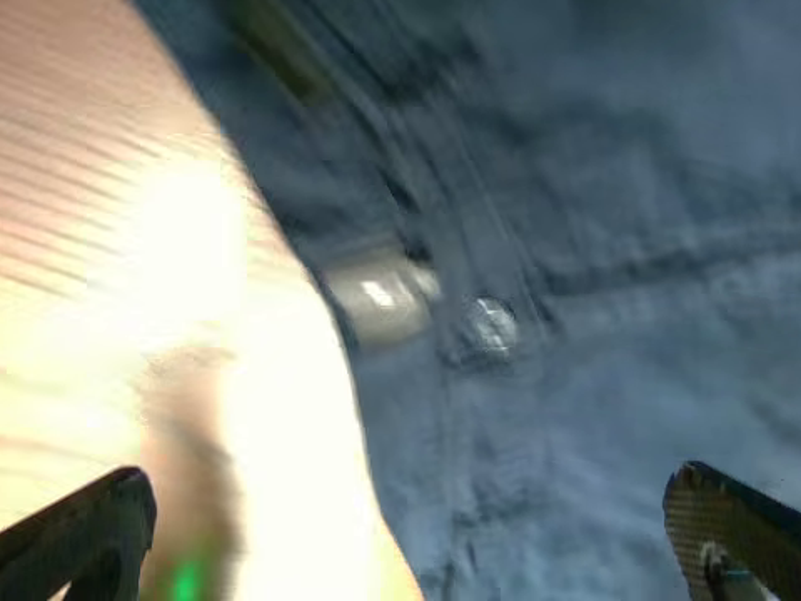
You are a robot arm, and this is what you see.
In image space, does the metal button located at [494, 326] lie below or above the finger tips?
Above.

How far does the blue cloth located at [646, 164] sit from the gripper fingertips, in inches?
6.7 in.

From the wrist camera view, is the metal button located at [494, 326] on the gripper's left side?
No.

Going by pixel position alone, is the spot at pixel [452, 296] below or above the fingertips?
Above.

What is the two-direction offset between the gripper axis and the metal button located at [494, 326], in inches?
Right by 1.4 in, down by 1.5 in.

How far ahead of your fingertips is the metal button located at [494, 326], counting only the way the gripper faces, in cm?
13.3 cm.

